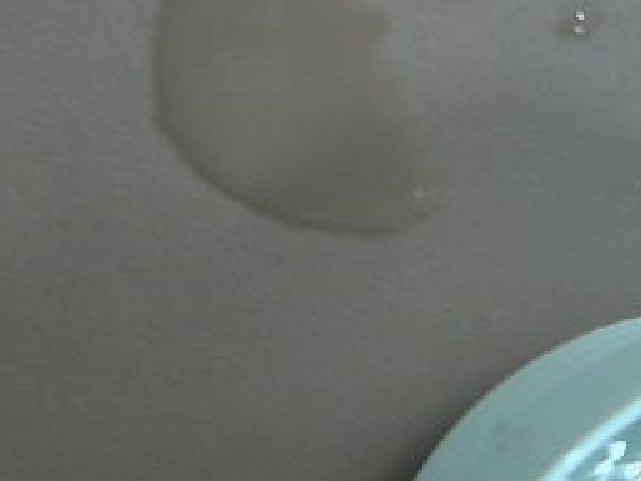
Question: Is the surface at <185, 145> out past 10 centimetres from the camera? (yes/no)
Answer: yes

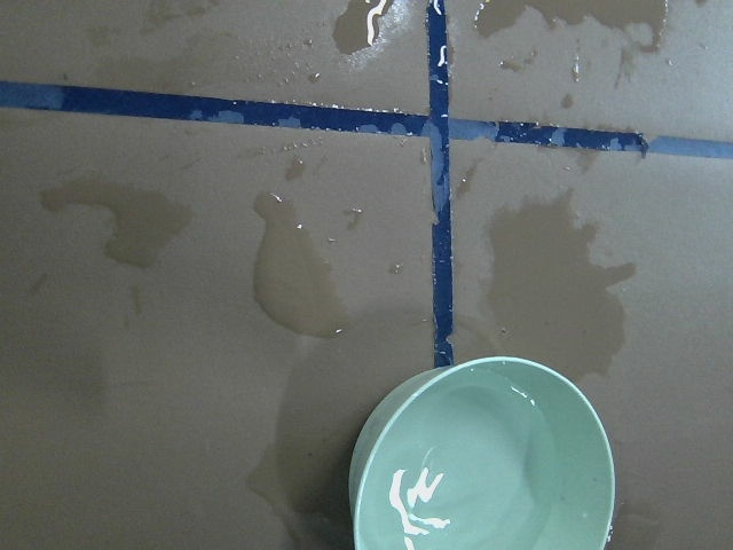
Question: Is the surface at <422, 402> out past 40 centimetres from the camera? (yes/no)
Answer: no

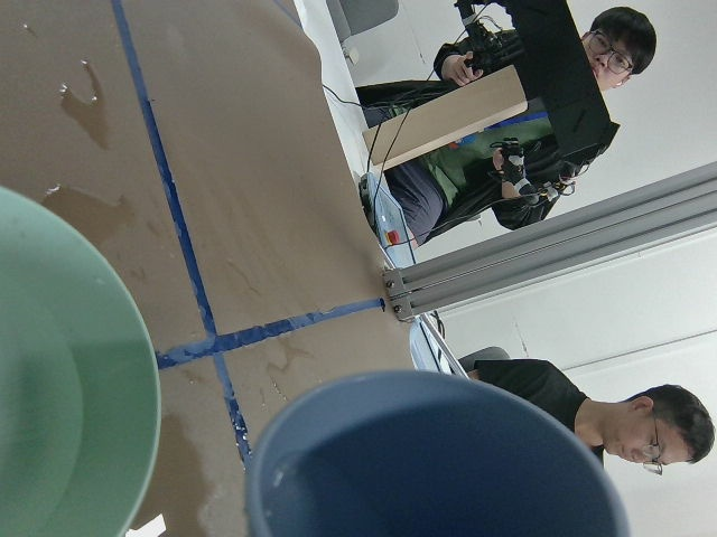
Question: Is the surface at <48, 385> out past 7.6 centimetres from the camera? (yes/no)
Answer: yes

